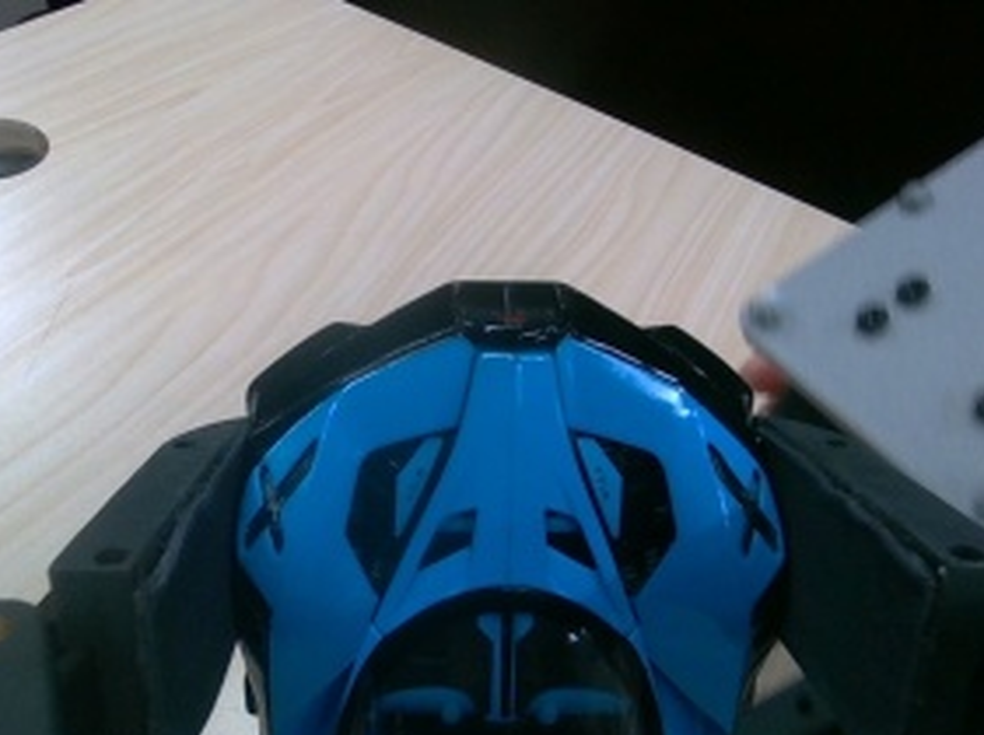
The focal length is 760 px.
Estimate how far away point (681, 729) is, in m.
0.081
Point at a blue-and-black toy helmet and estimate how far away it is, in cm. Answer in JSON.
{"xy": [513, 533], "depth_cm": 7.7}
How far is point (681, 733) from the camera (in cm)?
8.1
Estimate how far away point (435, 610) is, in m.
0.077
